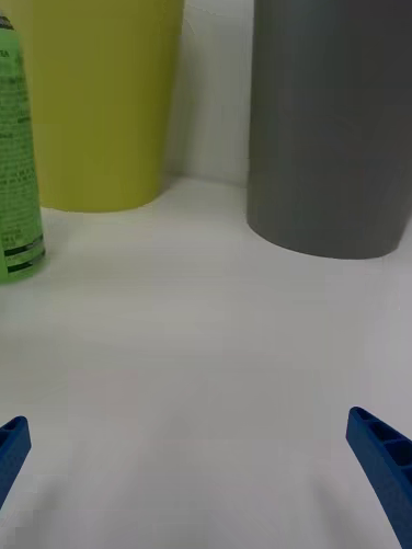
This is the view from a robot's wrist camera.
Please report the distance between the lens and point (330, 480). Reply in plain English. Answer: Point (330, 480) is at a depth of 189 millimeters.
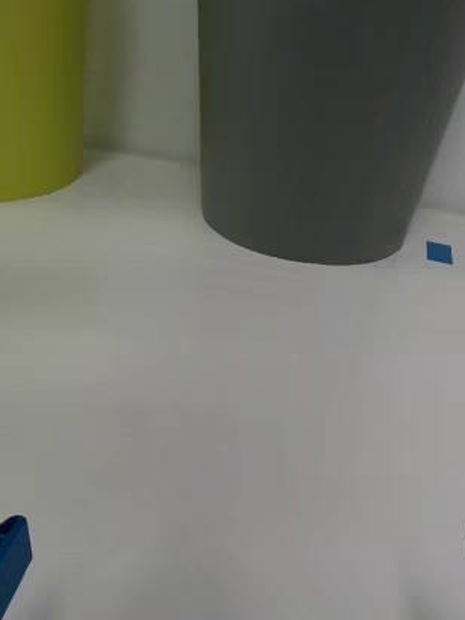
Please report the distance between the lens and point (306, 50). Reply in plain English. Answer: Point (306, 50) is at a depth of 337 millimeters.
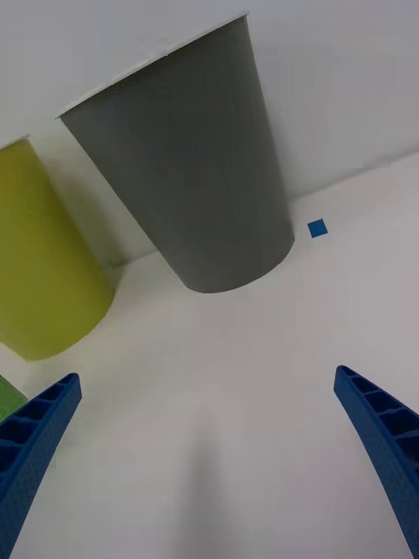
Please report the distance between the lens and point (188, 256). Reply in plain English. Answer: Point (188, 256) is at a depth of 372 millimeters.
